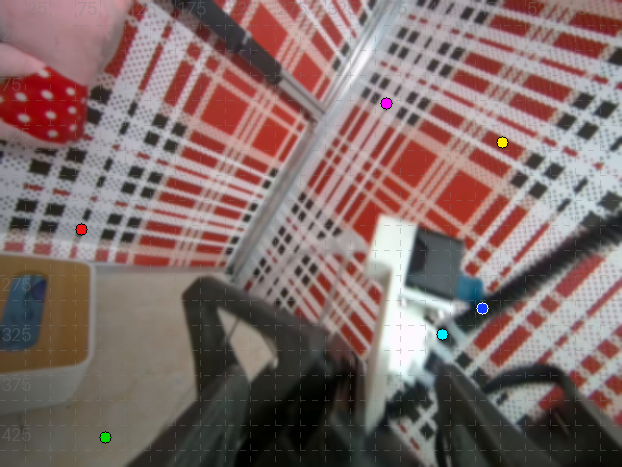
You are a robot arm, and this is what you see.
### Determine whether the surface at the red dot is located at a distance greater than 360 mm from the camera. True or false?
true

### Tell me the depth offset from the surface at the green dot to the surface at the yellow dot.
Around 74 mm, I think.

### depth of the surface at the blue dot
About 119 mm.

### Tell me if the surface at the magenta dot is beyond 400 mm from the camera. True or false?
true

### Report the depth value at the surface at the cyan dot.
Around 127 mm.

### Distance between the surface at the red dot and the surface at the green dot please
Looks like 342 mm.

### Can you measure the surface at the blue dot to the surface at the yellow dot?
About 425 mm.

